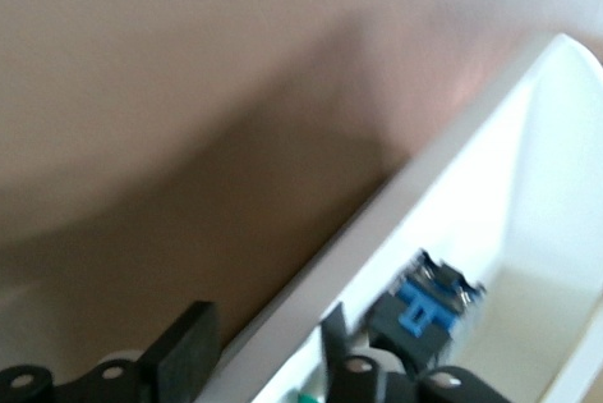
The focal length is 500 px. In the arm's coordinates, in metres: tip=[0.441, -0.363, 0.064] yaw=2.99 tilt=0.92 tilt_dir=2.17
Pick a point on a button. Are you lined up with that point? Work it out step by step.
Button: pixel (427, 305)
Where the gripper would land if it went straight down: (157, 210)
Error right in the image ≈ 0.058 m
Error up in the image ≈ -0.020 m
Image right, in the arm's axes = (cos(yaw), sin(yaw)) = (cos(2.99), sin(2.99)) = (-0.989, 0.151)
Image up, in the arm's axes = (-sin(yaw), cos(yaw)) = (-0.151, -0.989)
Move = error right * image right + error up * image up = 0.058 * (-0.989, 0.151) + (-0.020) * (-0.151, -0.989) = (-0.054, 0.029) m
New position = tip + move = (0.441, -0.363) + (-0.054, 0.029) = (0.387, -0.334) m
Length of the move = sqrt((-0.054)^2 + 0.029^2) = 0.061 m
Lined up (within 0.02 m)? 0.061 >= 0.02, so no
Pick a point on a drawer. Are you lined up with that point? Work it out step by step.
Drawer: pixel (547, 159)
Where the gripper would land if it went straight down: (157, 210)
Error right in the image ≈ 0.169 m
Error up in the image ≈ -0.020 m (measured parallel to the ground, though from here the point appears above the landing spot)
Image right, in the arm's axes = (cos(yaw), sin(yaw)) = (cos(2.99), sin(2.99)) = (-0.989, 0.151)
Image up, in the arm's axes = (-sin(yaw), cos(yaw)) = (-0.151, -0.989)
Move = error right * image right + error up * image up = 0.169 * (-0.989, 0.151) + (-0.020) * (-0.151, -0.989) = (-0.164, 0.045) m
New position = tip + move = (0.441, -0.363) + (-0.164, 0.045) = (0.277, -0.318) m
Length of the move = sqrt((-0.164)^2 + 0.045^2) = 0.170 m
Lined up (within 0.02 m)? 0.170 >= 0.02, so no
